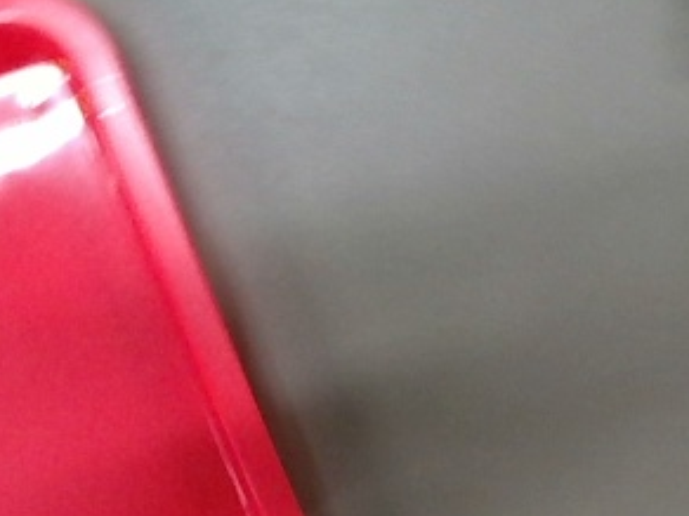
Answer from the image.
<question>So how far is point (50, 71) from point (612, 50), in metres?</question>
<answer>About 0.212 m, straight-line.</answer>
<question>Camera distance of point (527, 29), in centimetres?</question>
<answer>It's about 35.3 cm away.</answer>
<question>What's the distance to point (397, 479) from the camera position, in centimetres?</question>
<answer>37.0 cm from the camera.</answer>
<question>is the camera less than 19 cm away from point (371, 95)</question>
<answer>Nope</answer>
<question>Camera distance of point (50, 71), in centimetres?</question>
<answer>Roughly 34.1 cm.</answer>
